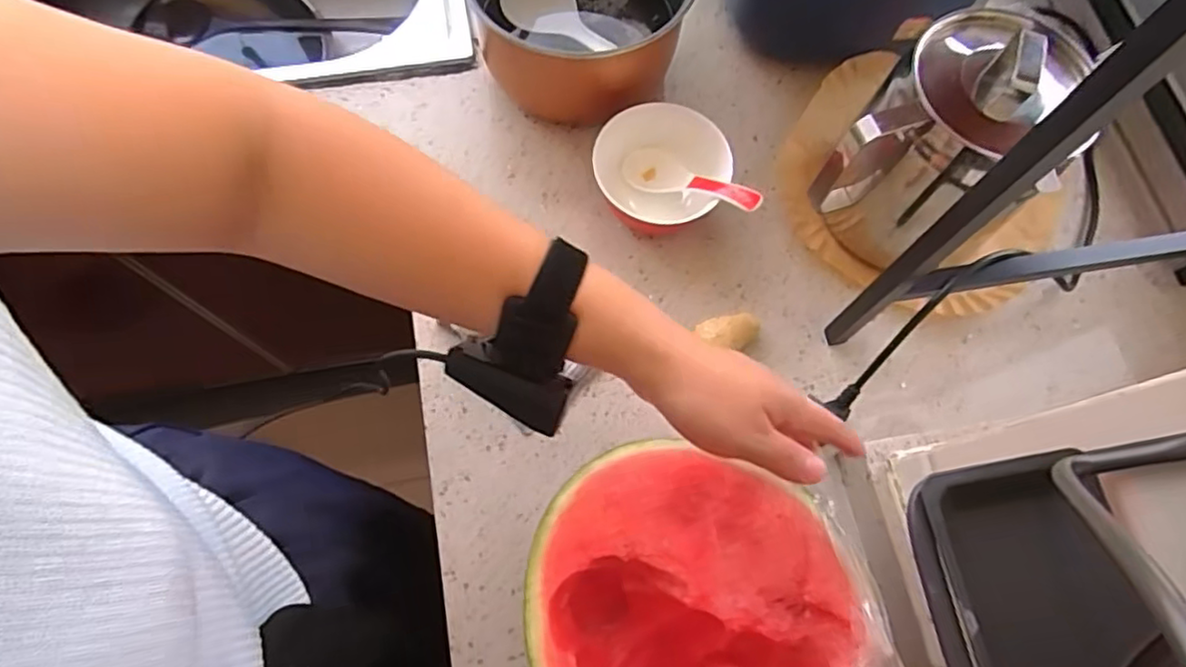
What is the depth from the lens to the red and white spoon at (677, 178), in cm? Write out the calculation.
Opposite edges: (620, 166), (761, 194)
True size across the view: about 11.9 cm
Apparent size = sqrt((761 - 620)^2 + (194 - 166)^2) = 144 px
Focal length: about 650 px
Distance = focal length * true size / apparent size = 650 * 11.9 / 144 = 53.7 cm
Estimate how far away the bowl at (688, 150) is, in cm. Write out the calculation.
Opposite edges: (591, 166), (733, 166)
True size across the view: about 11.9 cm
Apparent size = 733 - 591 = 142 px
Distance = focal length * true size / apparent size = 650 * 11.9 / 142 = 54.5 cm
